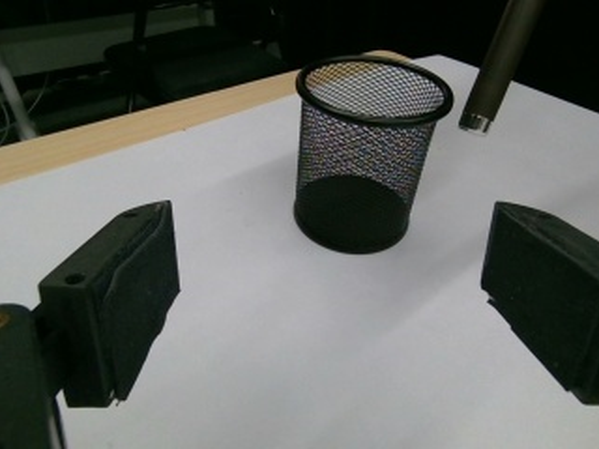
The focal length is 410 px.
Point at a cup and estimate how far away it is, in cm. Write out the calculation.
Position in the image: (379, 100)
Endpoints: (371, 251), (374, 57)
Size in the image = √((374 − 371)² + (251 − 57)²) = 194 px
Physical size ≈ 12.7 cm
Distance from the camera = focal length × physical size / size in the image = 410 × 12.7 / 194 = 26.8 cm
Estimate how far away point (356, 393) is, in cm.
19.7
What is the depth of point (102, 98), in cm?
174.9
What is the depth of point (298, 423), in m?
0.185
